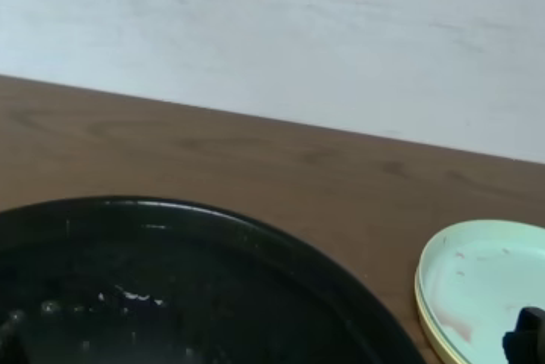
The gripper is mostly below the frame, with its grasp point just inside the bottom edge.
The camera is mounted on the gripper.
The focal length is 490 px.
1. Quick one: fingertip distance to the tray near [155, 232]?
Around 0.297m
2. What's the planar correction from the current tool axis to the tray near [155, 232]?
Left by 0.079m; down by 0.125m
